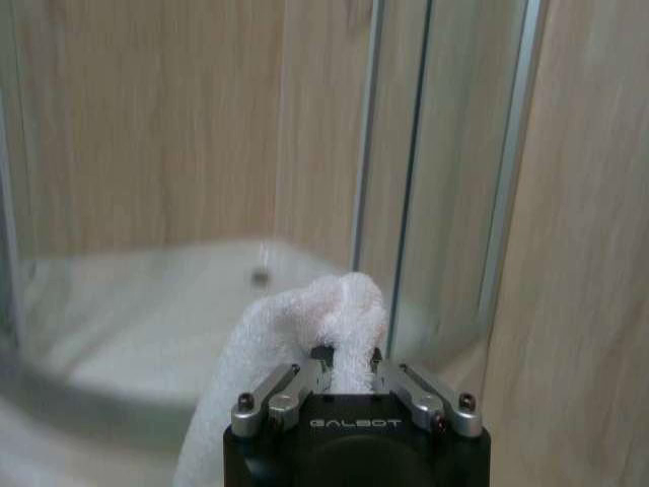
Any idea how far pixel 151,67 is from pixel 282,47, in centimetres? 41.3 cm
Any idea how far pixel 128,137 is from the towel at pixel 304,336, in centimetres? 83.1 cm
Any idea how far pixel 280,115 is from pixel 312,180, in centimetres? 22.4 cm
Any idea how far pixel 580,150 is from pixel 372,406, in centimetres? 63.4 cm
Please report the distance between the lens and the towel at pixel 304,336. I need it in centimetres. 20.5 cm
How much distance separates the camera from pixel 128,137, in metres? 0.826 m
